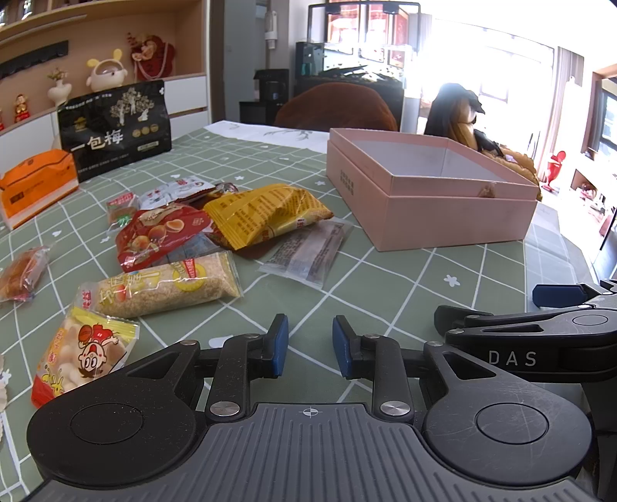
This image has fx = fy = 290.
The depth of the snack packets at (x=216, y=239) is 229 mm.
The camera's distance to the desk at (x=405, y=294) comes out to 197 mm.
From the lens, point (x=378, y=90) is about 1751 mm away.
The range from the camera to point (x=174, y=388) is 64 mm.
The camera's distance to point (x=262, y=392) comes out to 133 mm.
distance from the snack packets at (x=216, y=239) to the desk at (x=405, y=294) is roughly 154 mm
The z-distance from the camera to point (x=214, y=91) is 2722 mm.
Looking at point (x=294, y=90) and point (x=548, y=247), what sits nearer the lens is point (x=548, y=247).
